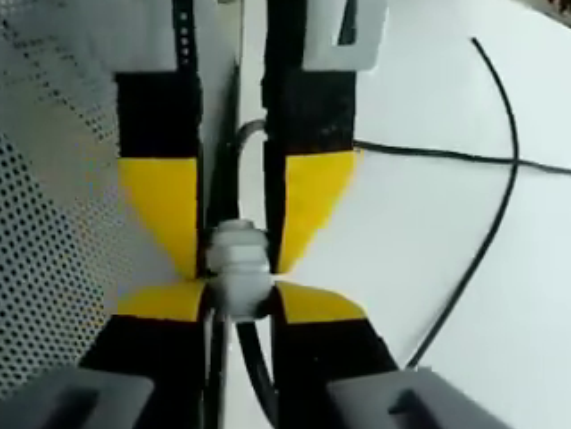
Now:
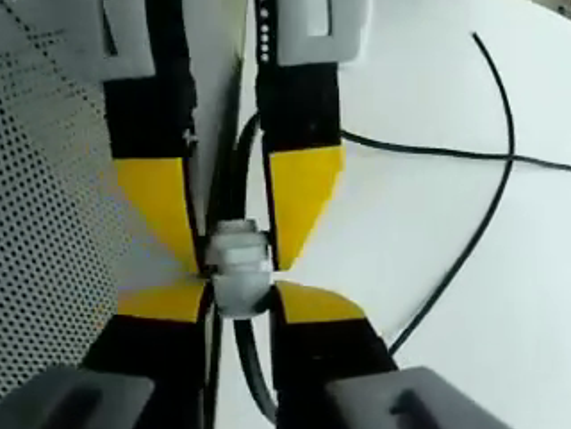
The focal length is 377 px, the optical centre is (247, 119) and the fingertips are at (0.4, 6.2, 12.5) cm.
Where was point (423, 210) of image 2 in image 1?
[431, 215]
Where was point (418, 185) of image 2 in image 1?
[421, 187]
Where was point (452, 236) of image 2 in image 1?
[460, 241]
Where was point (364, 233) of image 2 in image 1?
[372, 240]
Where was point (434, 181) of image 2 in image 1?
[438, 184]
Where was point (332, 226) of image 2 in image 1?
[336, 227]
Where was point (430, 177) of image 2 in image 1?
[434, 180]
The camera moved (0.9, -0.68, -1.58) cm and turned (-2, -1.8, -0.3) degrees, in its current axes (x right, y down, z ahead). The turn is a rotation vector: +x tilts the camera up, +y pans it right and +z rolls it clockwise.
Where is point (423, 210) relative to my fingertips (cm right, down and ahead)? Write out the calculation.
Same point in image 1: (431, 215)
Lens distortion: too large to triangulate
Estimated depth ≈ 29.6 cm
Right of the camera ≈ 15.3 cm
Down from the camera ≈ 7.9 cm
From the fingertips = (right, down, depth) - fingertips = (15.3, 7.9, 29.6) - (0.4, 6.2, 12.5) = (14.9, 1.7, 17.1) cm
Between the fingers? no
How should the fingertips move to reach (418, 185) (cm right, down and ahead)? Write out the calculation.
Same point in image 1: (421, 187)
Lens distortion: too large to triangulate
Estimated depth ≈ 30.8 cm
Right of the camera ≈ 15.2 cm
Down from the camera ≈ 5.8 cm
From the fingertips = (right, down, depth) - fingertips = (15.2, 5.8, 30.8) - (0.4, 6.2, 12.5) = (14.8, -0.4, 18.3) cm
Between the fingers? no
